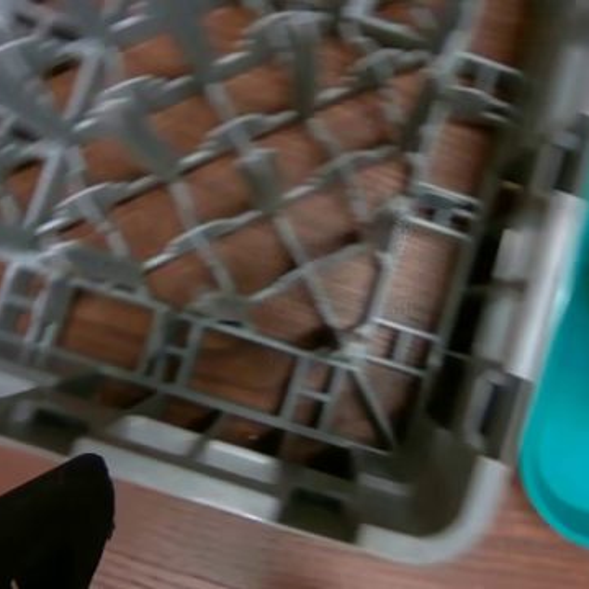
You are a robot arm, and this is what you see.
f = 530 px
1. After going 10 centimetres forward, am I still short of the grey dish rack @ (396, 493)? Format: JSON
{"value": false}
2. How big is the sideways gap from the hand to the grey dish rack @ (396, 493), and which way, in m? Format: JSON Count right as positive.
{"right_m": 0.012}
